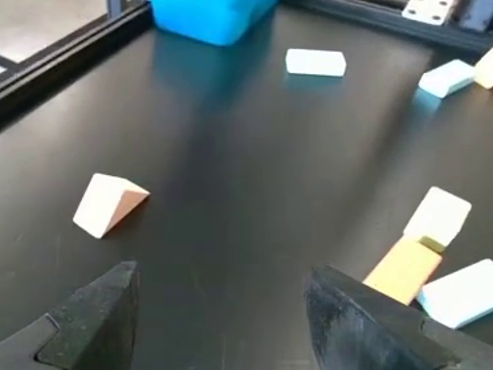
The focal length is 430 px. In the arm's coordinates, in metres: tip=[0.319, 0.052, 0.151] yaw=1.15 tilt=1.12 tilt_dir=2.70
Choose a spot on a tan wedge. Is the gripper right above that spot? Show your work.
Tan wedge: at (108, 203)
Where the gripper would land: below the image
Error right in the image ≈ -0.066 m
Error up in the image ≈ 0.162 m
Image right, in the arm's axes = (cos(yaw), sin(yaw)) = (cos(1.15), sin(1.15)) = (0.408, 0.913)
Image up, in the arm's axes = (-sin(yaw), cos(yaw)) = (-0.913, 0.408)
Move = error right · image right + error up · image up = -0.066 · (0.408, 0.913) + 0.162 · (-0.913, 0.408) = (-0.175, 0.006) m
New position = tip + move = (0.319, 0.052) + (-0.175, 0.006) = (0.144, 0.058) m
Distance to move = √((-0.175)² + 0.006²) = 0.175 m
Lined up (within 0.02 m)? 0.175 ≥ 0.02, so no
